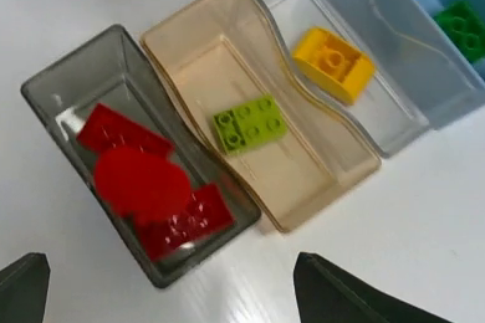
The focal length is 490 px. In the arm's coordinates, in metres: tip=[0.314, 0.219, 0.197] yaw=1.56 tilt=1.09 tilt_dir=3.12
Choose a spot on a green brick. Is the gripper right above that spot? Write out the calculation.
Green brick: at (251, 124)
Where the gripper would land: (167, 288)
Offset right in the picture ≈ 0.062 m
Offset up in the picture ≈ 0.118 m
Picture right, in the arm's axes = (cos(yaw), sin(yaw)) = (cos(1.56), sin(1.56)) = (0.011, 1.000)
Picture up, in the arm's axes = (-sin(yaw), cos(yaw)) = (-1.000, 0.011)
Move = offset right × picture right + offset up × picture up = 0.062 × (0.011, 1.000) + 0.118 × (-1.000, 0.011) = (-0.117, 0.063) m
New position = tip + move = (0.314, 0.219) + (-0.117, 0.063) = (0.197, 0.282) m
Distance to move = √((-0.117)² + 0.063²) = 0.133 m
Lined up (within 0.02 m)? 0.133 ≥ 0.02, so no
